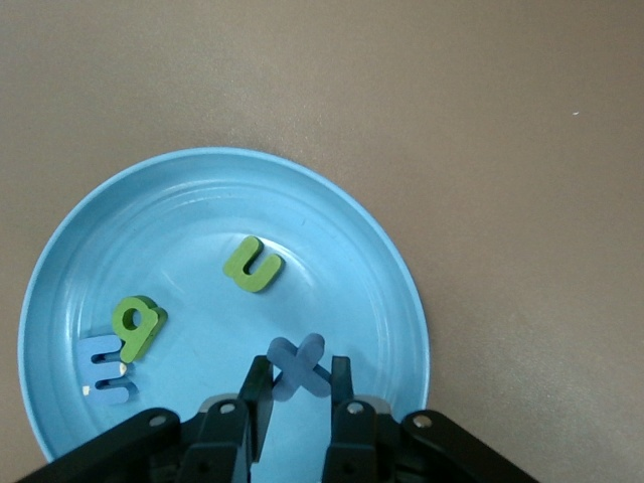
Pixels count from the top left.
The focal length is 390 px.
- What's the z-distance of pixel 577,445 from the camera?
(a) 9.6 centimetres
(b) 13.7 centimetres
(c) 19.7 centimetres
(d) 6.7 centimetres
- (c) 19.7 centimetres
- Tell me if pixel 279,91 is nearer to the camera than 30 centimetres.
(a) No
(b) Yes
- (b) Yes
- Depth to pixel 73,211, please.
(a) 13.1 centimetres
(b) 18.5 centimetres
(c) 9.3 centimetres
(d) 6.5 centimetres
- (b) 18.5 centimetres
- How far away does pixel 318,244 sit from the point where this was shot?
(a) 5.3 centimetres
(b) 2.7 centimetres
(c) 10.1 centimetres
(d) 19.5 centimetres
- (d) 19.5 centimetres
